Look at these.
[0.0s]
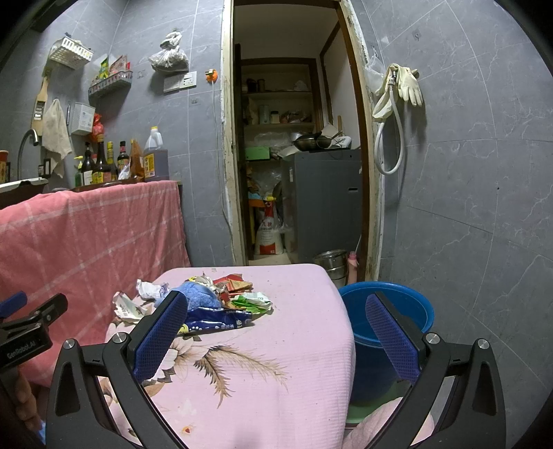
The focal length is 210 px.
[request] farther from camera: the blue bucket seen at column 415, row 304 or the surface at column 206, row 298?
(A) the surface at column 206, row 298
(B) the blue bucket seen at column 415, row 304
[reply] B
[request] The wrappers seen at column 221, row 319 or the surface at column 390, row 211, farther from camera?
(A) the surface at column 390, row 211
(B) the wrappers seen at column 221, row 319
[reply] A
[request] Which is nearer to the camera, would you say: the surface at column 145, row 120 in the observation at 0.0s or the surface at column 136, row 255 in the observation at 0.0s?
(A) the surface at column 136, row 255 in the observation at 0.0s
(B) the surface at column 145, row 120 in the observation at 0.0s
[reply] A
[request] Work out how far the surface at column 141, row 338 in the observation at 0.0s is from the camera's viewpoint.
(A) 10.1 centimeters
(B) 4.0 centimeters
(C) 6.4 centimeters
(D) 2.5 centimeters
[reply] C
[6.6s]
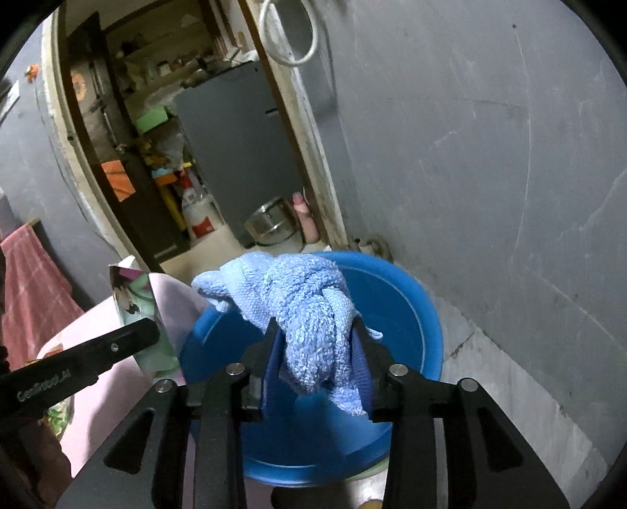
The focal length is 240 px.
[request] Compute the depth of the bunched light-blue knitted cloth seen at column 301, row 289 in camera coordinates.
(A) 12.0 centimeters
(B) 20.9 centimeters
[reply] A
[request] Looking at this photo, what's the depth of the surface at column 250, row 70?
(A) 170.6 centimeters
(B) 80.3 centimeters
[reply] B
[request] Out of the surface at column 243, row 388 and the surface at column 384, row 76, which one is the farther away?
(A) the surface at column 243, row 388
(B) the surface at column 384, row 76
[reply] B
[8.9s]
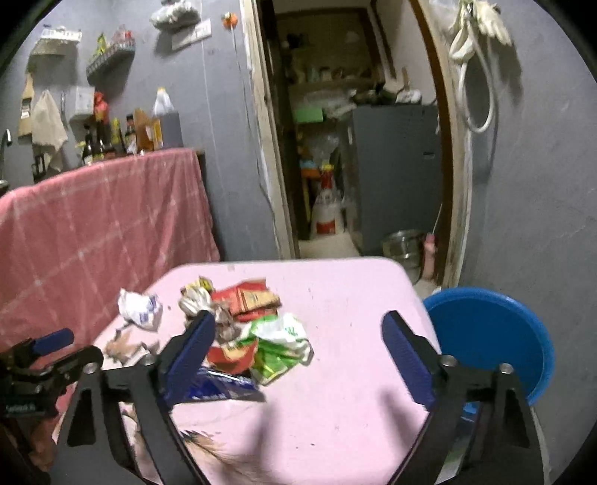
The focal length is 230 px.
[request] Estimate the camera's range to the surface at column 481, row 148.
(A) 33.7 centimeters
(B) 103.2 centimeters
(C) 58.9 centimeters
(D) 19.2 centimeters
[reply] C
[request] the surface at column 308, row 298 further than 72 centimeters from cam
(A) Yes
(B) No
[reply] B
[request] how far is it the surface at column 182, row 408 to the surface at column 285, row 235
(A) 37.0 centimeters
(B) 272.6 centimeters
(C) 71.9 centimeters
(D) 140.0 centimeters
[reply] C
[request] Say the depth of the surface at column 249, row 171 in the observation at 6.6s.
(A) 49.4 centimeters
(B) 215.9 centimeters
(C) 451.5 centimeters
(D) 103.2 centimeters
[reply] D
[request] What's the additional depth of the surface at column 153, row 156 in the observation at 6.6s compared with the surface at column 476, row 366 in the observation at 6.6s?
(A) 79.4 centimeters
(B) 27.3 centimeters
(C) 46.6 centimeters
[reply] A
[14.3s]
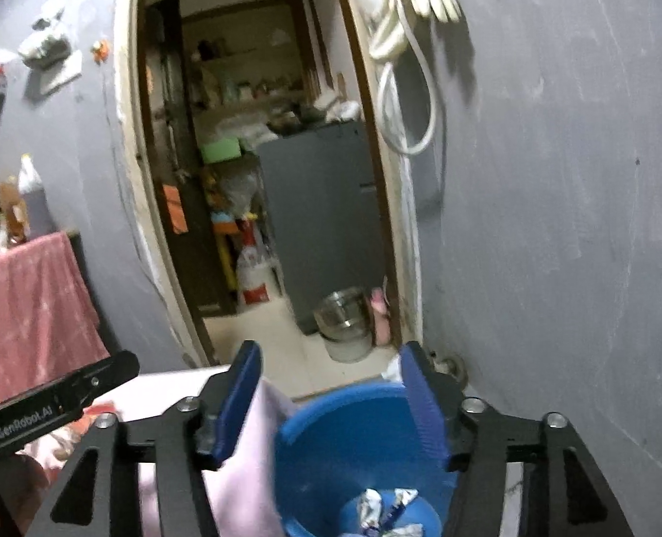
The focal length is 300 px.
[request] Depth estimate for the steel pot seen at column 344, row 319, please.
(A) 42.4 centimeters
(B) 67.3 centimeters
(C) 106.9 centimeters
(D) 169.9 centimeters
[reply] C
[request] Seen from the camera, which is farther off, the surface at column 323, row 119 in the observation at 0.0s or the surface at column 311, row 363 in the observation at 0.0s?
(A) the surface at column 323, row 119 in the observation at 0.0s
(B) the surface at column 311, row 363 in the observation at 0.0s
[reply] A
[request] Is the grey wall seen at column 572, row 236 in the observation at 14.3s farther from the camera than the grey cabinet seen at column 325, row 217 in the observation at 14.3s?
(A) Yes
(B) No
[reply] B
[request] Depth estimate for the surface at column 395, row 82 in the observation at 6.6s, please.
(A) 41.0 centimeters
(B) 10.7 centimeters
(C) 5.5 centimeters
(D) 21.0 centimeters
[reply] A
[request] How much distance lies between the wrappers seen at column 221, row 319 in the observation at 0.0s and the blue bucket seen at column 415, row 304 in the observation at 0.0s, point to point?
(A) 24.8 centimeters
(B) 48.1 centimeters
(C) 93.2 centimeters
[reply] B
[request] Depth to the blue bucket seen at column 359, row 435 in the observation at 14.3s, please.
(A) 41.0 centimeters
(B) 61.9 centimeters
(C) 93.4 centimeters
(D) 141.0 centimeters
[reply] A
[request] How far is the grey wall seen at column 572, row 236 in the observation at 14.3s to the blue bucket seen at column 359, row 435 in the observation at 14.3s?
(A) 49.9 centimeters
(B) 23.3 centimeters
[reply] A
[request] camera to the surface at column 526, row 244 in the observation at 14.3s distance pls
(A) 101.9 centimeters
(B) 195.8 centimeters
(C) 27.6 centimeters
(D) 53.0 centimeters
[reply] D
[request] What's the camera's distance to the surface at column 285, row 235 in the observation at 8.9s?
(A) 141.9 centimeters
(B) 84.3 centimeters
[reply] B
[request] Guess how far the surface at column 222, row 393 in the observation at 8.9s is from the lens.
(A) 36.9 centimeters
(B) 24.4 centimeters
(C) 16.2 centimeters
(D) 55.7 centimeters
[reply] C
